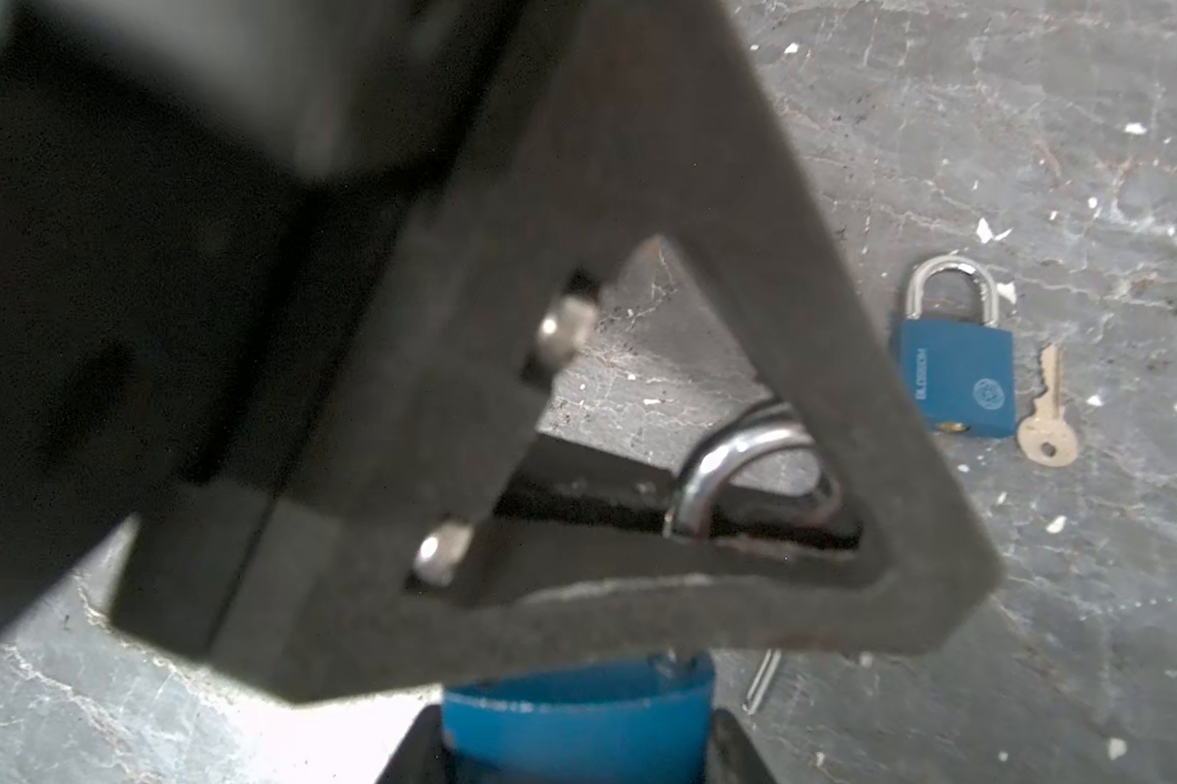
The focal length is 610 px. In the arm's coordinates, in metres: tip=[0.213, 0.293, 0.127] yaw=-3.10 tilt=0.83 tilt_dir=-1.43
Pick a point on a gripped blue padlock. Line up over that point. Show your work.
Gripped blue padlock: at (579, 775)
Spot straight below the gripper: (569, 735)
Gap right in the picture ≈ 0.003 m
Gap up in the picture ≈ -0.003 m
Picture right, in the arm's axes = (cos(yaw), sin(yaw)) = (cos(-3.10), sin(-3.10)) = (-0.999, -0.042)
Picture up, in the arm's axes = (-sin(yaw), cos(yaw)) = (0.042, -0.999)
Move = gap right × picture right + gap up × picture up = 0.003 × (-0.999, -0.042) + (-0.003) × (0.042, -0.999) = (-0.003, 0.003) m
Goal = tip + move = (0.213, 0.293) + (-0.003, 0.003) = (0.210, 0.296) m
Length of the move = √((-0.003)² + 0.003²) = 0.004 m
Already lined up (within 0.02 m)? 0.004 < 0.02, so yes
